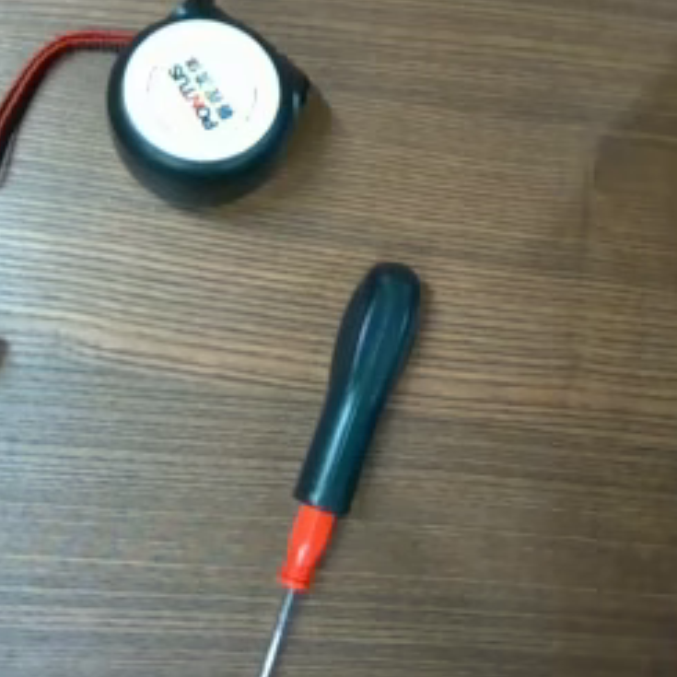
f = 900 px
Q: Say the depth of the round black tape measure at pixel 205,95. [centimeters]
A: 25.7 centimeters
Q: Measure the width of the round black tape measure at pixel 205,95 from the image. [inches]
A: 2.1 inches
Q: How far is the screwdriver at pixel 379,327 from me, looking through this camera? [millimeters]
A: 268 millimeters
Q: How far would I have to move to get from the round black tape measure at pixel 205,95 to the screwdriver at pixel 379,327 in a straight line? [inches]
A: 3.3 inches
